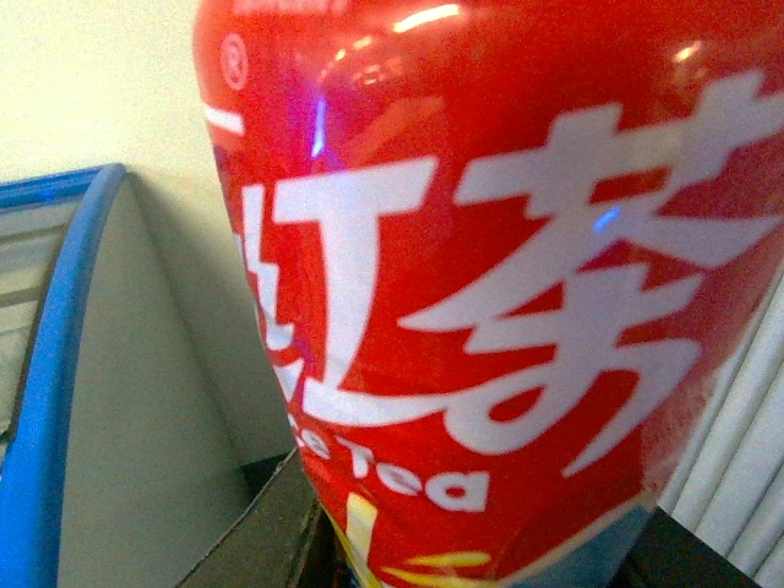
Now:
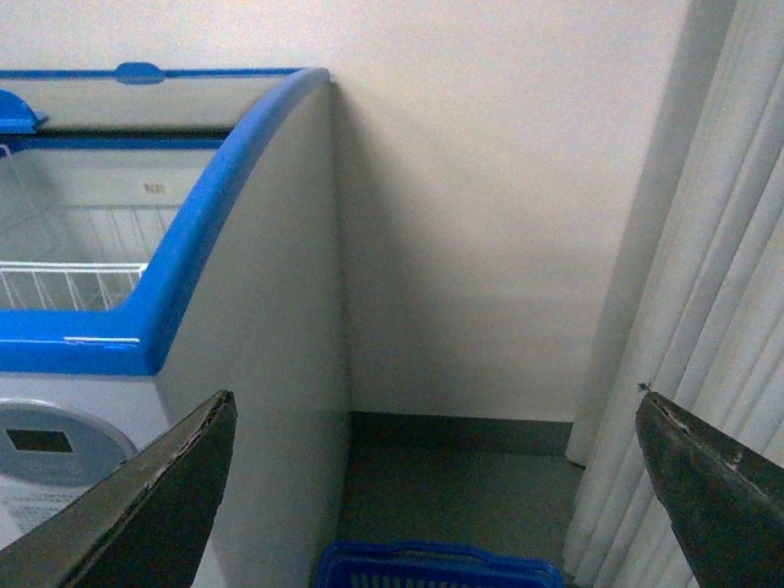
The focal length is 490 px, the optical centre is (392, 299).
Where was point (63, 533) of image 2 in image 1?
on the gripper
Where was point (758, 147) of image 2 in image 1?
hidden
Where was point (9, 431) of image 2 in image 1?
out of view
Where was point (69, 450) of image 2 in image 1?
out of view
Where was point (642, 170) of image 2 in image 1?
hidden
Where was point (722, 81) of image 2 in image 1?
hidden
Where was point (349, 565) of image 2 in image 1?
out of view
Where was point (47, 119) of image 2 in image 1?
out of view
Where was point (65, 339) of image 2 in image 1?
out of view
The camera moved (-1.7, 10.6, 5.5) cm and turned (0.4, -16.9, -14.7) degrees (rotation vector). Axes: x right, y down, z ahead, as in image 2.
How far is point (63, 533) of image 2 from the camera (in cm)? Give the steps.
Same point in image 1: it moves with the camera, so can't triangulate
Estimated depth: about 6.3 cm
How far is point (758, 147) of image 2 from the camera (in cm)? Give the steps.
Same point in image 1: hidden, so can't triangulate
Estimated depth: about 45.5 cm
